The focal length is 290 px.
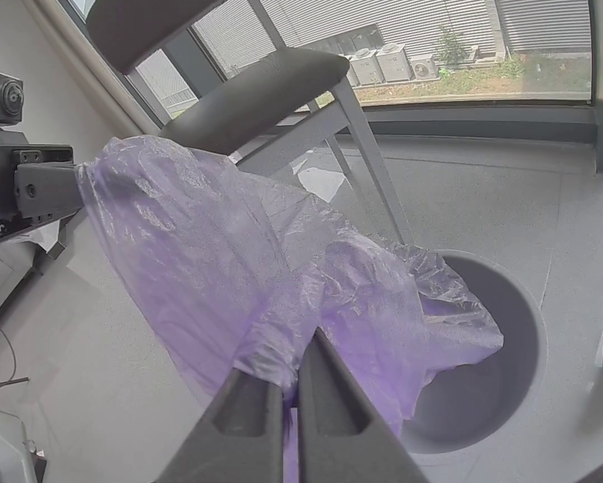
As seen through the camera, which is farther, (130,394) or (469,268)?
(130,394)

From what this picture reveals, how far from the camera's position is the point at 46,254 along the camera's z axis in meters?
1.907

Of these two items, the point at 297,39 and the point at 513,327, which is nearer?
the point at 513,327

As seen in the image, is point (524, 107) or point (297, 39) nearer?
point (524, 107)

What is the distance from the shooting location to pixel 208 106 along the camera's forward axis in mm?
486

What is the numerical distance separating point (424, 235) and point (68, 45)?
2375 mm

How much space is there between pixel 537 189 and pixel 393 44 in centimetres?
51.3

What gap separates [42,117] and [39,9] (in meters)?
0.776

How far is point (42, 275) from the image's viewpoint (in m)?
1.910

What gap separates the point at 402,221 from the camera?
20.87 inches

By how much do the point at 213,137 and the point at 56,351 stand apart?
1.417m

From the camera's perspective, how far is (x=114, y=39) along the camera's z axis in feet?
1.516

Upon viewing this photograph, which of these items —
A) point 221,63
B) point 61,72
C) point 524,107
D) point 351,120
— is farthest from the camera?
point 61,72

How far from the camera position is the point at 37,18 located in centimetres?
113.3

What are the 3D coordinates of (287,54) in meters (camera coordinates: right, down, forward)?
(-0.022, -0.322, 0.438)

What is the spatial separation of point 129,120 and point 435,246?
2136mm

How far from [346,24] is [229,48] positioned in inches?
23.36

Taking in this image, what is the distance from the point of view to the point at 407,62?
2.212 ft

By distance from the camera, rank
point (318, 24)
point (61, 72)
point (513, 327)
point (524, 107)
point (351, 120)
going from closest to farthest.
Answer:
point (513, 327)
point (351, 120)
point (524, 107)
point (318, 24)
point (61, 72)

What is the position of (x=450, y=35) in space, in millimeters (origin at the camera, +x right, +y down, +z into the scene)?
(371, -470, 538)

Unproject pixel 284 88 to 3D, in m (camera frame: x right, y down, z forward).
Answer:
(-0.020, -0.186, 0.325)

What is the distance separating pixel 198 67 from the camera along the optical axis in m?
1.112

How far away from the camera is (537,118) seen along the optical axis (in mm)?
525
